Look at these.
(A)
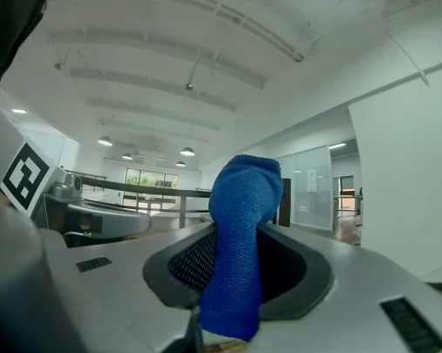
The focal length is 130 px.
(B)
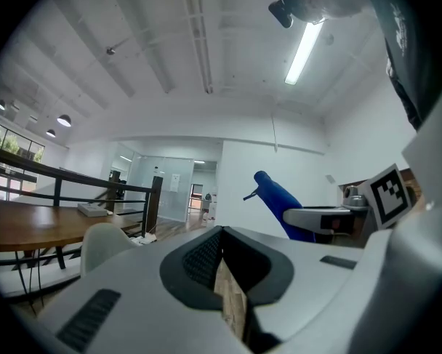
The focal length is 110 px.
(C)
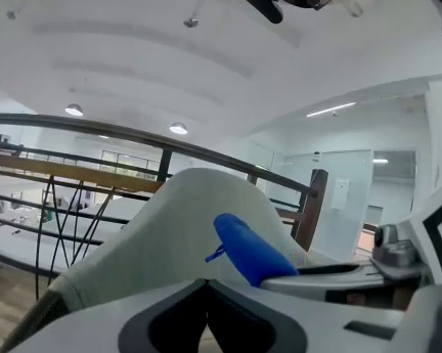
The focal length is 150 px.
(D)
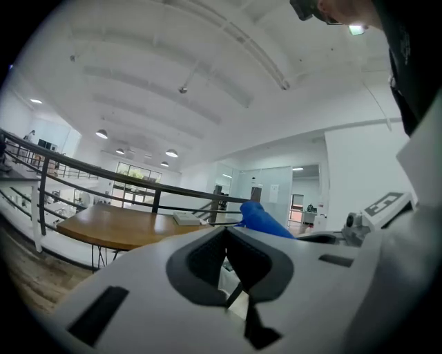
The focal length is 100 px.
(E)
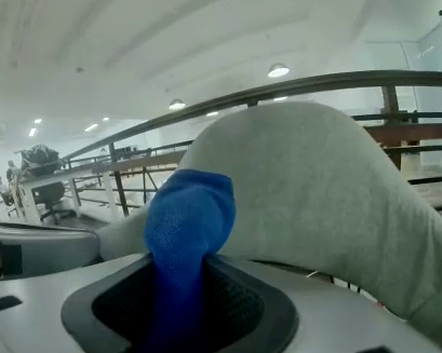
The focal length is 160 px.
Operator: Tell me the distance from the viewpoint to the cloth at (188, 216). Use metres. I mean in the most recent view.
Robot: The camera is separated from the cloth at (188, 216) by 0.11 m.
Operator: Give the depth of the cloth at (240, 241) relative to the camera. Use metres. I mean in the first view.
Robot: The cloth at (240, 241) sits 0.10 m from the camera.
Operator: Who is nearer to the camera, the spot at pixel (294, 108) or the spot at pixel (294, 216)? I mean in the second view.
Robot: From the camera's viewpoint, the closer of the spot at pixel (294, 108) and the spot at pixel (294, 216) is the spot at pixel (294, 216).
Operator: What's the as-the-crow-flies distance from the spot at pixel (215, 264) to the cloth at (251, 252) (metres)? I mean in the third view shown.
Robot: In the real scene, the spot at pixel (215, 264) and the cloth at (251, 252) are separated by 0.21 m, point to point.
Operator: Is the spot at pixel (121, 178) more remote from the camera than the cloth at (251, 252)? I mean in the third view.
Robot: yes
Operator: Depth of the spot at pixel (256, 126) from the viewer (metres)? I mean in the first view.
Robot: The depth of the spot at pixel (256, 126) is 2.83 m.
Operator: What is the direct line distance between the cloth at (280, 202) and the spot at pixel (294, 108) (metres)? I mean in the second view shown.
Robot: The segment joining the cloth at (280, 202) and the spot at pixel (294, 108) has a length of 3.03 m.
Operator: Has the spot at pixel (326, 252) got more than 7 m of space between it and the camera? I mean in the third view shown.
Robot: no
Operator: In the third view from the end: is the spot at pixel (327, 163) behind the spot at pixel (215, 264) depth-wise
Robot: yes
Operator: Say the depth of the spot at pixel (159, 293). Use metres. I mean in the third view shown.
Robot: From where the picture was taken, the spot at pixel (159, 293) is about 0.07 m away.
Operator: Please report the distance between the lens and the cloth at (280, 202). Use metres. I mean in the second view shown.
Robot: The scene depth at the cloth at (280, 202) is 0.16 m.
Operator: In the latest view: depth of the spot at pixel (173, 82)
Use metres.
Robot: The distance from the camera to the spot at pixel (173, 82) comes out to 4.80 m.
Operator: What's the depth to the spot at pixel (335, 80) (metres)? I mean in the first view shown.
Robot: The z-distance from the camera to the spot at pixel (335, 80) is 1.08 m.
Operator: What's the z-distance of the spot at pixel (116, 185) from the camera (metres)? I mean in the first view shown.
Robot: The z-distance from the camera to the spot at pixel (116, 185) is 1.18 m.
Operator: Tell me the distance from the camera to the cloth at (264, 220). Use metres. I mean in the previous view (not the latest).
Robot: Looking through the camera, the cloth at (264, 220) is about 0.14 m away.
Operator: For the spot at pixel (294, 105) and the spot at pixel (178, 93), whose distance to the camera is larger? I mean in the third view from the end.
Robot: Of the spot at pixel (294, 105) and the spot at pixel (178, 93), the one farther from the camera is the spot at pixel (178, 93).
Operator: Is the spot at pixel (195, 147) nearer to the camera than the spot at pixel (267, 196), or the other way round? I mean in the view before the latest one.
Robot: Weighing the spot at pixel (267, 196) against the spot at pixel (195, 147) for camera distance, the nearer is the spot at pixel (267, 196).
